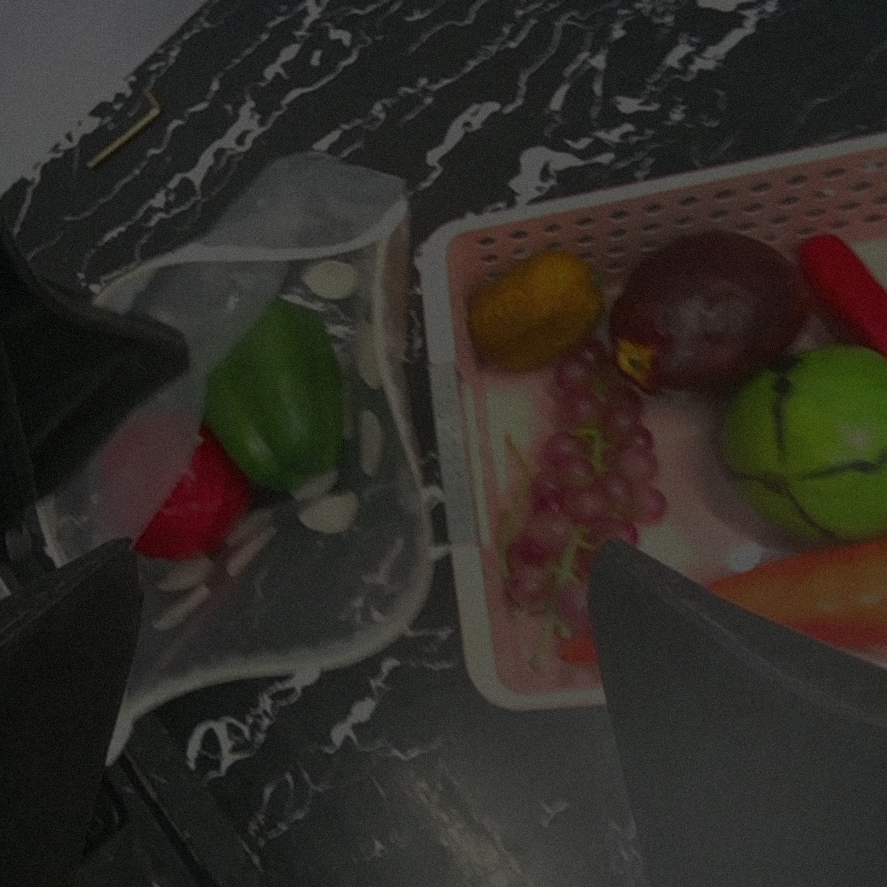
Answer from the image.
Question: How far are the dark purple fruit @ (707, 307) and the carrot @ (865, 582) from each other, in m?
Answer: 0.125 m

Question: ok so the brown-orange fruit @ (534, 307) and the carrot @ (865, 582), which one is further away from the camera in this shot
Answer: the brown-orange fruit

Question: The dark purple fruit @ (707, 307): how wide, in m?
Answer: 0.069 m

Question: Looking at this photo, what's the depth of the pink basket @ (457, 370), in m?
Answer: 0.345 m

